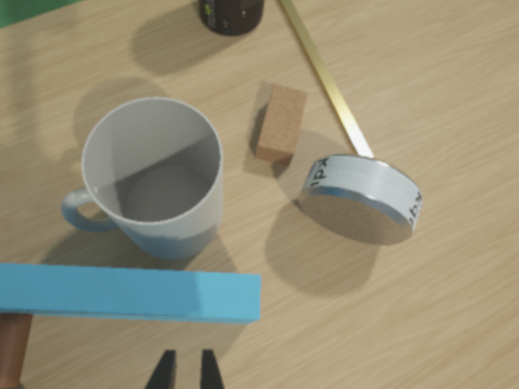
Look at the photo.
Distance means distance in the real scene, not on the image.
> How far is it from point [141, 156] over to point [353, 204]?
around 16 cm
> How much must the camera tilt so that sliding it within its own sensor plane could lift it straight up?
around 70 degrees
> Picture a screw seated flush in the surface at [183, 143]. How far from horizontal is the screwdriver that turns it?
around 0 degrees
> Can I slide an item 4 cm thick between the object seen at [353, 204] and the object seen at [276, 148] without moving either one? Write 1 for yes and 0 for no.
0
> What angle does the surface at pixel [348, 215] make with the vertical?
around 0 degrees
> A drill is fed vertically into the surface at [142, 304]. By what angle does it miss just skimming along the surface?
around 90 degrees
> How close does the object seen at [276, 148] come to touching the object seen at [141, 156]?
around 4 cm
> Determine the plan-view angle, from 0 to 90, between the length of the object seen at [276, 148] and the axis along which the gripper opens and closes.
around 75 degrees
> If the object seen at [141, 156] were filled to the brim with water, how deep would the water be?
around 10 cm
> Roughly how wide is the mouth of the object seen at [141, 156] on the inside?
around 8 cm
